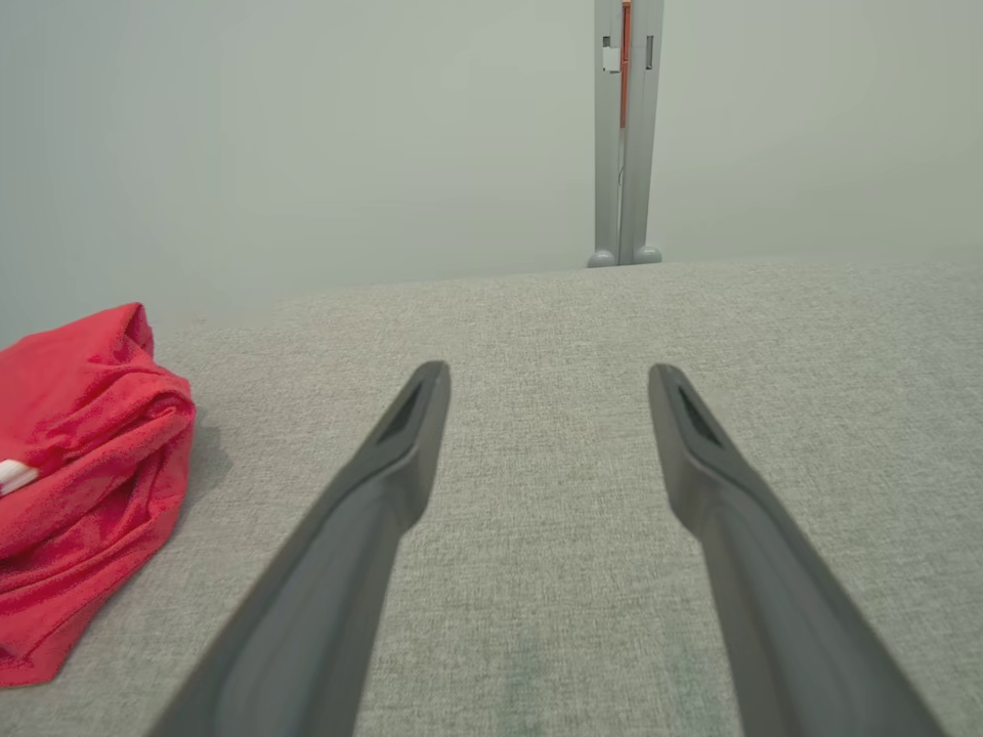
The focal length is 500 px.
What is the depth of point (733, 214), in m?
0.69
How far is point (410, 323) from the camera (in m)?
0.32
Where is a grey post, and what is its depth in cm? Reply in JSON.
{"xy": [635, 132], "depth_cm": 62.1}
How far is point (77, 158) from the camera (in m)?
0.57
